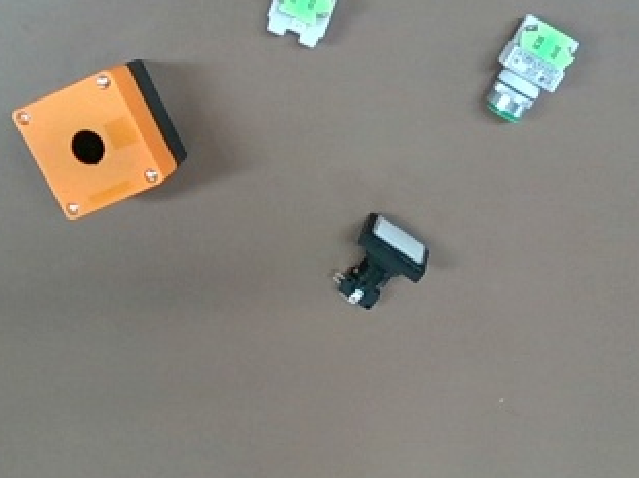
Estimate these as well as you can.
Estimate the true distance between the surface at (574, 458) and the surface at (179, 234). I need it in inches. Straight line: 13.7 in.
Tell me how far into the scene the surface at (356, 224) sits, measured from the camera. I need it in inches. About 22.3 in from the camera.
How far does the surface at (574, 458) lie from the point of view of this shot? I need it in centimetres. It's about 61.7 cm away.
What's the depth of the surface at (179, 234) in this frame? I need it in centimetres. It's about 58.2 cm away.
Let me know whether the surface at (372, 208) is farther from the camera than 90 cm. nope
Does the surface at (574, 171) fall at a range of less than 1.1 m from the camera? yep
